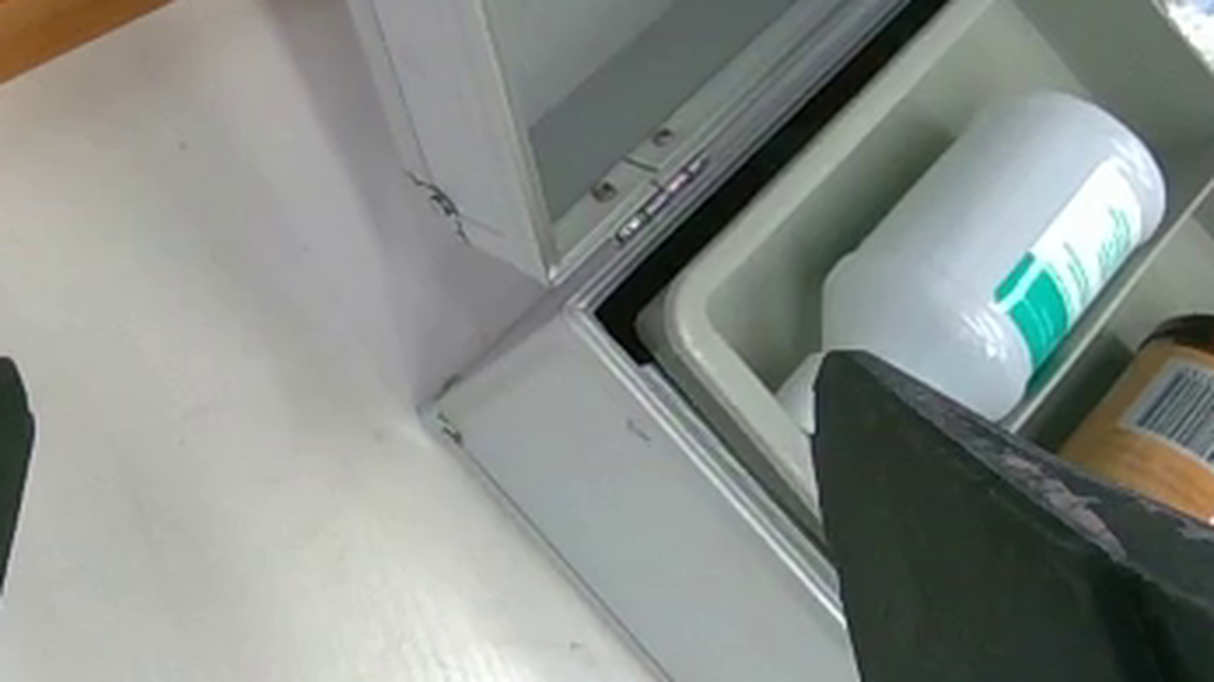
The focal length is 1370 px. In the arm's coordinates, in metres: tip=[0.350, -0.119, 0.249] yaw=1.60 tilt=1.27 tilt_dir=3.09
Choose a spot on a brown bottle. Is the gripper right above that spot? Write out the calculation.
Brown bottle: at (1201, 421)
Going straight down, the gripper lands at: (199, 599)
Error right in the picture ≈ 0.192 m
Error up in the picture ≈ 0.024 m
Picture right, in the arm's axes = (cos(yaw), sin(yaw)) = (cos(1.60), sin(1.60)) = (-0.029, 1.000)
Picture up, in the arm's axes = (-sin(yaw), cos(yaw)) = (-1.000, -0.029)
Move = error right × picture right + error up × picture up = 0.192 × (-0.029, 1.000) + 0.024 × (-1.000, -0.029) = (-0.030, 0.191) m
Goal = tip + move = (0.350, -0.119) + (-0.030, 0.191) = (0.320, 0.072) m
Distance to move = √((-0.030)² + 0.191²) = 0.193 m
Lined up (within 0.02 m)? 0.193 ≥ 0.02, so no
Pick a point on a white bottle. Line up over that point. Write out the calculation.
White bottle: at (995, 246)
Going straight down, the gripper lands at: (199, 599)
Error right in the picture ≈ 0.141 m
Error up in the picture ≈ 0.056 m
Picture right, in the arm's axes = (cos(yaw), sin(yaw)) = (cos(1.60), sin(1.60)) = (-0.029, 1.000)
Picture up, in the arm's axes = (-sin(yaw), cos(yaw)) = (-1.000, -0.029)
Move = error right × picture right + error up × picture up = 0.141 × (-0.029, 1.000) + 0.056 × (-1.000, -0.029) = (-0.060, 0.139) m
Goal = tip + move = (0.350, -0.119) + (-0.060, 0.139) = (0.290, 0.020) m
Distance to move = √((-0.060)² + 0.139²) = 0.151 m
Lined up to begin with (within 0.02 m)? 0.151 ≥ 0.02, so no
